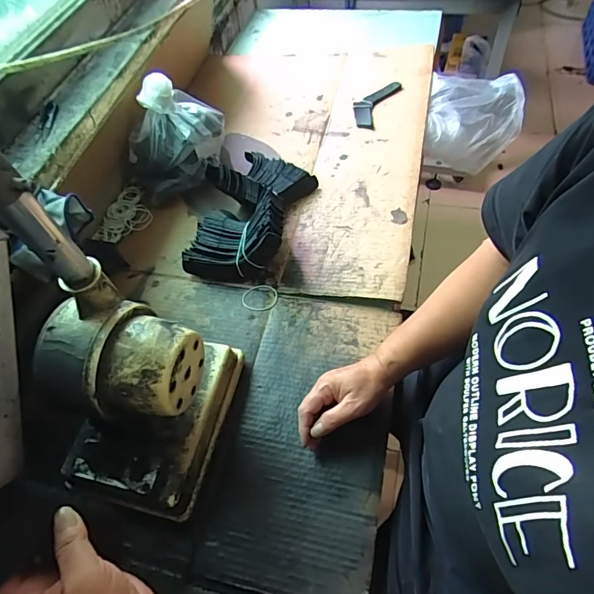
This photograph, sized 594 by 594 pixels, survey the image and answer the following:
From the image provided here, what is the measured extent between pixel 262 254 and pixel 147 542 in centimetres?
39.3

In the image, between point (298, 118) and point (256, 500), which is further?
point (298, 118)

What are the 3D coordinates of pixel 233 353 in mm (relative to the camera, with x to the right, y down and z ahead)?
(-86, 76, 584)

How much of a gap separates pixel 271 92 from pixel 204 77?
16.0 centimetres

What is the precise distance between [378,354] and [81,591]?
36.7 cm

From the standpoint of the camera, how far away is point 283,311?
65.8cm

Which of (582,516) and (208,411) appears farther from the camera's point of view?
(208,411)

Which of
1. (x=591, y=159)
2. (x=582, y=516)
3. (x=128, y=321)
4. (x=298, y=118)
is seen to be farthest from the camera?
(x=298, y=118)

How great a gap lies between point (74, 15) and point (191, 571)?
0.929 meters

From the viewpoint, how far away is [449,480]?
1.352 feet

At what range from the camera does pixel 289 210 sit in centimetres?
77.0

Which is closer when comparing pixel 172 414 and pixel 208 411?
pixel 172 414

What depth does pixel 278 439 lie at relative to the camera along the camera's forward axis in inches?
21.87

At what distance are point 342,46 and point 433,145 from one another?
0.384 metres

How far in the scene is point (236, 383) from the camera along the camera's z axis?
1.930 feet

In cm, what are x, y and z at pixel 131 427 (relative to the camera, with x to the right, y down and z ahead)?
(-19.5, 15.4, 51.0)

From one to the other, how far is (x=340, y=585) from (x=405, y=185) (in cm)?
60.0

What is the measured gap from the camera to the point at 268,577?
469 millimetres

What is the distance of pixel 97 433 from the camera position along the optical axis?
1.660 feet

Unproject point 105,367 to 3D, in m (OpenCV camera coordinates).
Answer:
(-0.186, 0.069, 0.419)

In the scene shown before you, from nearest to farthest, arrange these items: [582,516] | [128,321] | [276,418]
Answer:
[582,516], [128,321], [276,418]

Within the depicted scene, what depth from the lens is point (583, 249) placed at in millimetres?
271

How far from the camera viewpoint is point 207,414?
53.0 centimetres
